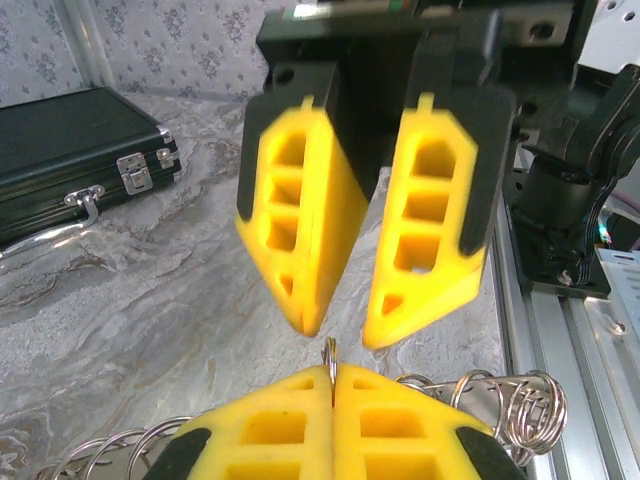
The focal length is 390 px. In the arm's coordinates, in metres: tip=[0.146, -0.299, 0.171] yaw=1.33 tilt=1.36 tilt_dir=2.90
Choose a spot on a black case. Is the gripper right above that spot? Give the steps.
Black case: pixel (67, 144)
Spot straight below the gripper: below the image
Error right in the image: about -0.258 m
Error up in the image: about 0.306 m
Image right, in the arm's axes = (cos(yaw), sin(yaw)) = (cos(1.33), sin(1.33)) = (0.238, 0.971)
Image up, in the arm's axes = (-sin(yaw), cos(yaw)) = (-0.971, 0.238)
Move = error right * image right + error up * image up = -0.258 * (0.238, 0.971) + 0.306 * (-0.971, 0.238) = (-0.359, -0.178) m
Goal = tip + move = (0.146, -0.299) + (-0.359, -0.178) = (-0.213, -0.477) m
Distance to move = sqrt((-0.359)^2 + (-0.178)^2) = 0.401 m
Lined up (within 0.02 m)? 0.401 >= 0.02, so no
